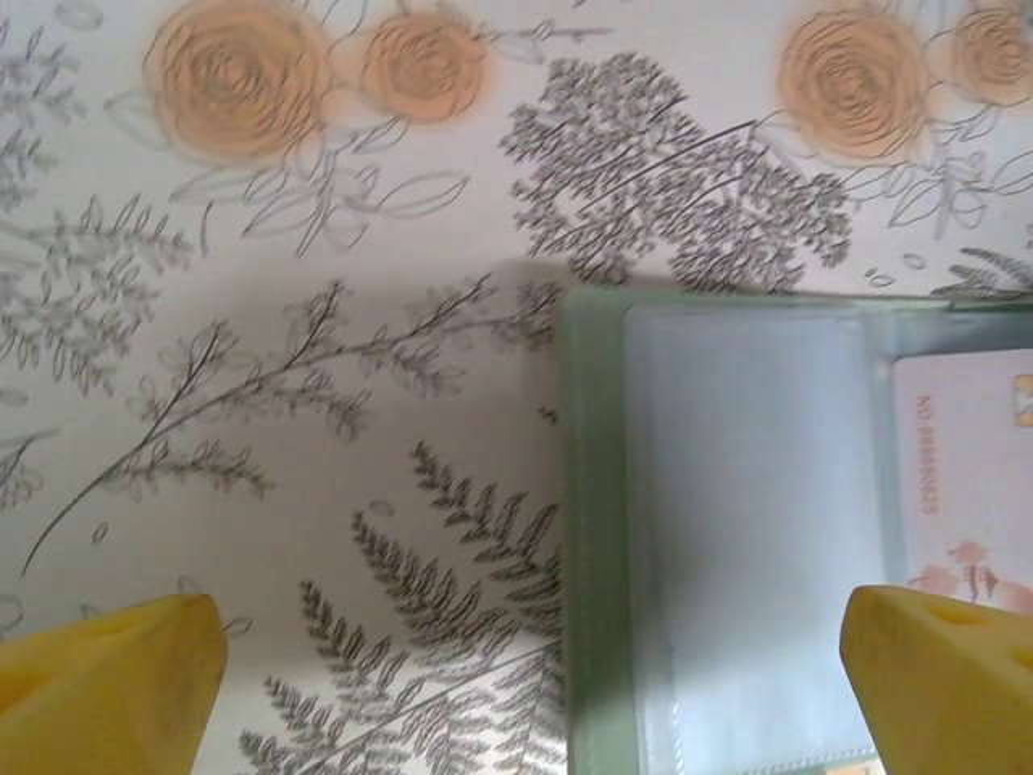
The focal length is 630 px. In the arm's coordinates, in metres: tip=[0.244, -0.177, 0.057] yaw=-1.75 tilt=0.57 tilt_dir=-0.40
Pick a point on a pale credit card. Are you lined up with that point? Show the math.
Pale credit card: pixel (962, 404)
Going straight down, the gripper lands at: (505, 566)
Error right in the picture ≈ 0.112 m
Error up in the picture ≈ 0.033 m
Picture right, in the arm's axes = (cos(yaw), sin(yaw)) = (cos(-1.75), sin(-1.75)) = (-0.178, -0.984)
Picture up, in the arm's axes = (-sin(yaw), cos(yaw)) = (0.984, -0.178)
Move = error right × picture right + error up × picture up = 0.112 × (-0.178, -0.984) + 0.033 × (0.984, -0.178) = (0.013, -0.116) m
Goal = tip + move = (0.244, -0.177) + (0.013, -0.116) = (0.257, -0.293) m
Length of the move = √(0.013² + (-0.116)²) = 0.117 m
Lined up (within 0.02 m)? 0.117 ≥ 0.02, so no
